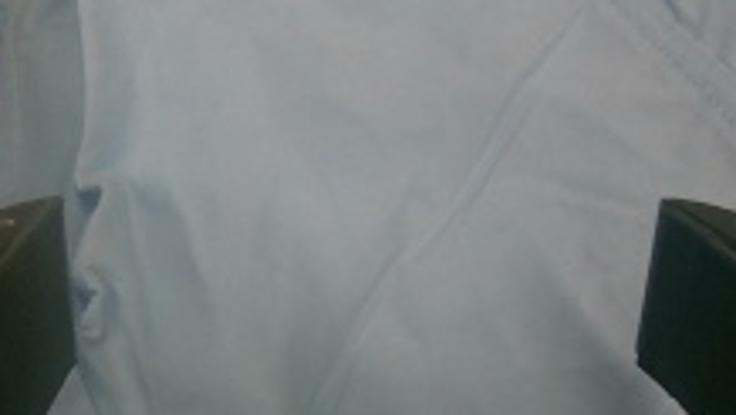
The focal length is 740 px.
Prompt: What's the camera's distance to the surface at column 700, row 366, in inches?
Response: 3.4

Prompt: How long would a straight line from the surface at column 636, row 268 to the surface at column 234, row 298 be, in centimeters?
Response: 7.2

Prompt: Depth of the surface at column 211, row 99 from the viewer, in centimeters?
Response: 15.6

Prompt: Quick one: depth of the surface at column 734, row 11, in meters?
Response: 0.159

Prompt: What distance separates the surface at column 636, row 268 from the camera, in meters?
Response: 0.133

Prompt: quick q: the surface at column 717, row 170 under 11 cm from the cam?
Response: no

